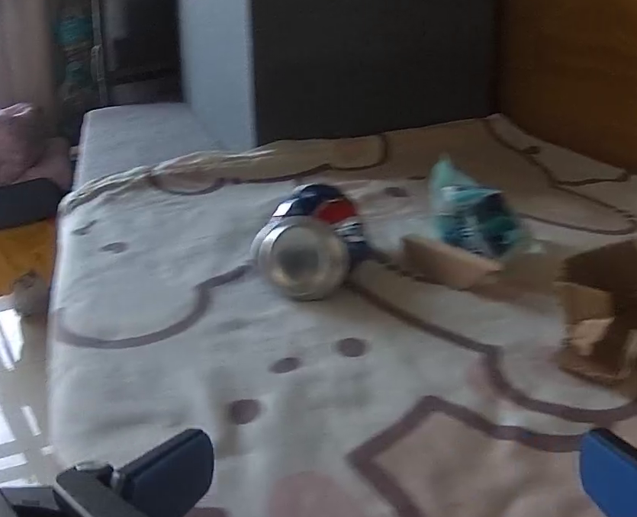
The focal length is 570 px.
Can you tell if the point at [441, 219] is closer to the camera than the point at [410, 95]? Yes
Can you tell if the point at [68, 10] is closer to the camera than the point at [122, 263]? No
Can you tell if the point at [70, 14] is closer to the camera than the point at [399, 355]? No
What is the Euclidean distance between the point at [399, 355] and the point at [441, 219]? I'd say 13.5cm.
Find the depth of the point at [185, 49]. Roughly 109.0cm from the viewpoint.
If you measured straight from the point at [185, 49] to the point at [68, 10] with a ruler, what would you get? It's about 79.9cm.
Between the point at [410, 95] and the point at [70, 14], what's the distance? About 136.9cm.
